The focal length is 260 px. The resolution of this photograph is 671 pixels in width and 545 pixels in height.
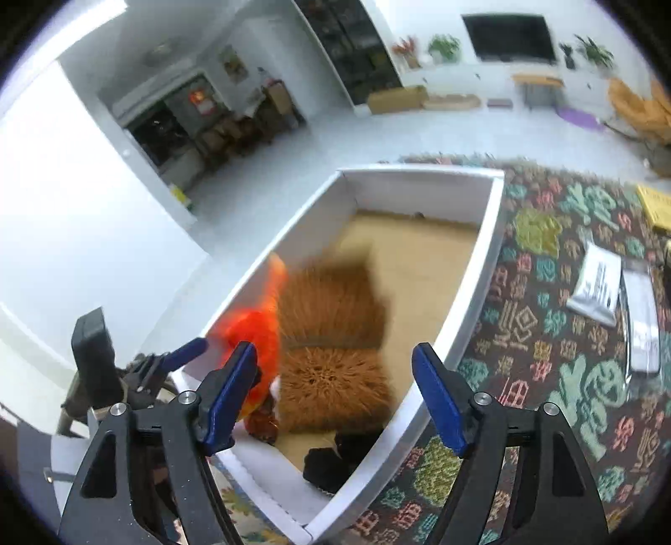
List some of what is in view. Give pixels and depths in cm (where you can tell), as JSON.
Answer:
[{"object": "patterned carpet", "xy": [558, 356]}, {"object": "white-walled cardboard box", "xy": [474, 294], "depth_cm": 20.9}]

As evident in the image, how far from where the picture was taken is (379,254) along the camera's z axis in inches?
16.56

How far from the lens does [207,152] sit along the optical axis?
395.0 cm

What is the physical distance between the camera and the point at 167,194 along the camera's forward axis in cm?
265.3

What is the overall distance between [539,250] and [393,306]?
240 millimetres

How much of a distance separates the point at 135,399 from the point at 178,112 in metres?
5.147

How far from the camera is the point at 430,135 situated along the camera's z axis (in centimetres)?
174.5

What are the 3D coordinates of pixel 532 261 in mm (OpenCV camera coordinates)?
(282, -23, 284)

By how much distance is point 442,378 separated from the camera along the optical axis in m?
0.084

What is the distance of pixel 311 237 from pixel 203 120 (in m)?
4.894

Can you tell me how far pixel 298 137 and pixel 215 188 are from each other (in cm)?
142.8

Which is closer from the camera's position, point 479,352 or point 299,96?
point 479,352

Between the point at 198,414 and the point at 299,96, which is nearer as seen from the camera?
the point at 198,414

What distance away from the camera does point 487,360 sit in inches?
9.70

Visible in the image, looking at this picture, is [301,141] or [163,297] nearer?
[163,297]

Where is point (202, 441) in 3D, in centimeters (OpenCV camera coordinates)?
(-3.8, 4.8, 5.8)

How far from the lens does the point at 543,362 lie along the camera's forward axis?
0.207 metres

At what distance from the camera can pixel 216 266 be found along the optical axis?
1.862 metres
